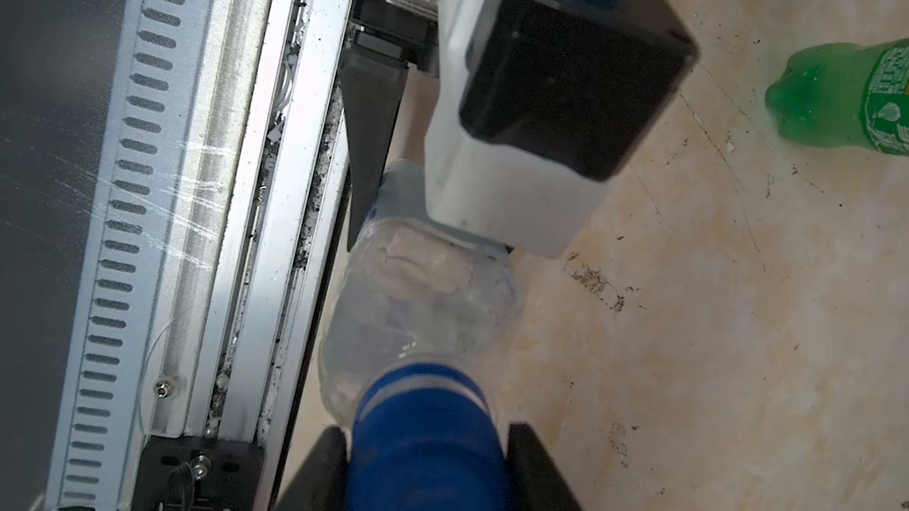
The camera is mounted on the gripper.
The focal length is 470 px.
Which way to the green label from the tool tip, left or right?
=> Right.
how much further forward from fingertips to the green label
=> 17 cm.
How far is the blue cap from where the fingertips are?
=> 1 cm.
